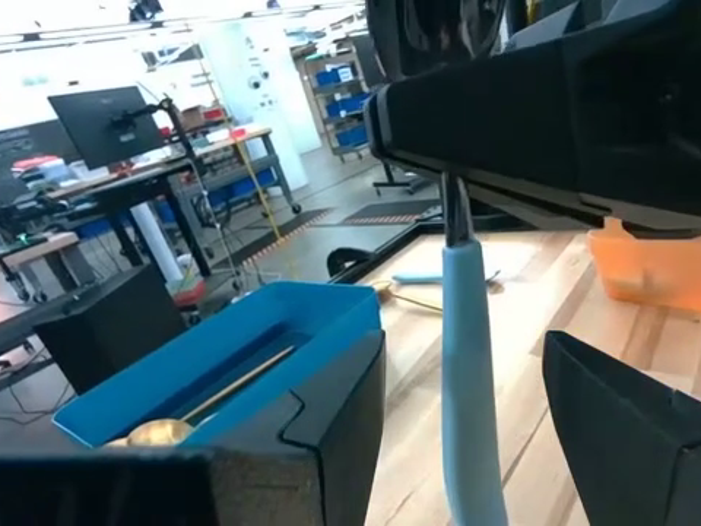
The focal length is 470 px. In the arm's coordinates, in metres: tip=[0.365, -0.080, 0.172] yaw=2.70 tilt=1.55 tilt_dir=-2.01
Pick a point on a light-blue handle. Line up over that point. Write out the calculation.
Light-blue handle: pixel (469, 383)
Spot straight below the gripper: (467, 349)
Gap right in the image ≈ -0.001 m
Gap up in the image ≈ -0.004 m
Image right, in the arm's axes = (cos(yaw), sin(yaw)) = (cos(2.70), sin(2.70)) = (-0.904, 0.427)
Image up, in the arm's axes = (-sin(yaw), cos(yaw)) = (-0.427, -0.904)
Move = gap right × image right + gap up × image up = -0.001 × (-0.904, 0.427) + (-0.004) × (-0.427, -0.904) = (0.003, 0.003) m
New position = tip + move = (0.365, -0.080) + (0.003, 0.003) = (0.368, -0.077) m
Length of the move = √(0.003² + 0.003²) = 0.004 m
Lined up to begin with (within 0.02 m)? 0.004 < 0.02, so yes
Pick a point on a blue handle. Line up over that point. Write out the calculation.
Blue handle: pixel (460, 285)
Spot straight below the gripper: (467, 349)
Gap right in the image ≈ 0.001 m
Gap up in the image ≈ -0.003 m
Image right, in the arm's axes = (cos(yaw), sin(yaw)) = (cos(2.70), sin(2.70)) = (-0.904, 0.427)
Image up, in the arm's axes = (-sin(yaw), cos(yaw)) = (-0.427, -0.904)
Move = gap right × image right + gap up × image up = 0.001 × (-0.904, 0.427) + (-0.003) × (-0.427, -0.904) = (0.000, 0.003) m
New position = tip + move = (0.365, -0.080) + (0.000, 0.003) = (0.365, -0.077) m
Length of the move = √(0.000² + 0.003²) = 0.003 m
Lined up to begin with (within 0.02 m)? 0.003 < 0.02, so yes
